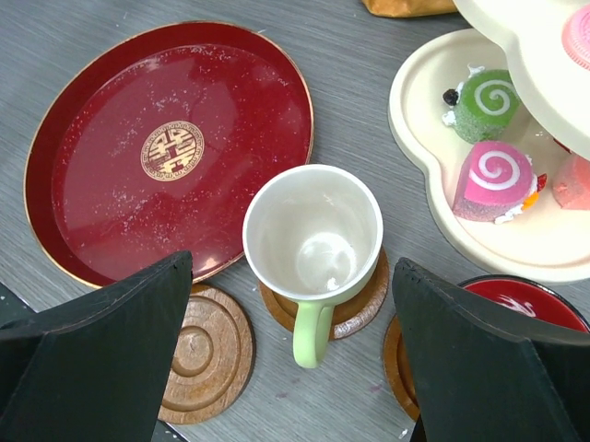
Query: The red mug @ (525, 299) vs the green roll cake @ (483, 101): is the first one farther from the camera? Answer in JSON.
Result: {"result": false}
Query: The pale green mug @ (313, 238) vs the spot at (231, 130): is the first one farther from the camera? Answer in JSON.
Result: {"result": false}
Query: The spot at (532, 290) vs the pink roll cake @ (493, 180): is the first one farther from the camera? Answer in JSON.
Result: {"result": false}
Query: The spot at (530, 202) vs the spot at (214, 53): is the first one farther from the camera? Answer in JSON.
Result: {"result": false}
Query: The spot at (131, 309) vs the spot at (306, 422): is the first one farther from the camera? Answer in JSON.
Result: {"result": false}
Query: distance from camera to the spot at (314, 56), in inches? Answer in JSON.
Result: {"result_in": 15.2}
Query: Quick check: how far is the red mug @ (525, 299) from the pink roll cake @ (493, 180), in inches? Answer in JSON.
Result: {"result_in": 4.1}
